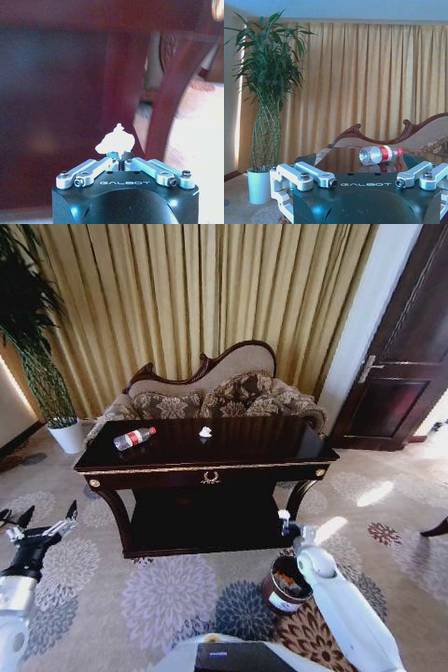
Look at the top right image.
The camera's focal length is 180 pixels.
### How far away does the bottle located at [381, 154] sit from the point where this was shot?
I'd estimate 64.2 centimeters.

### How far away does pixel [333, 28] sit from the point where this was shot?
I'd estimate 269.4 centimeters.

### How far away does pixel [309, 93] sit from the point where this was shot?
I'd estimate 271.6 centimeters.

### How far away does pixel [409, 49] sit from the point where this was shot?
I'd estimate 250.9 centimeters.

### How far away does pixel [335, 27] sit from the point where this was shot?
I'd estimate 269.1 centimeters.

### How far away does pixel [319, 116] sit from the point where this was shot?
I'd estimate 270.1 centimeters.

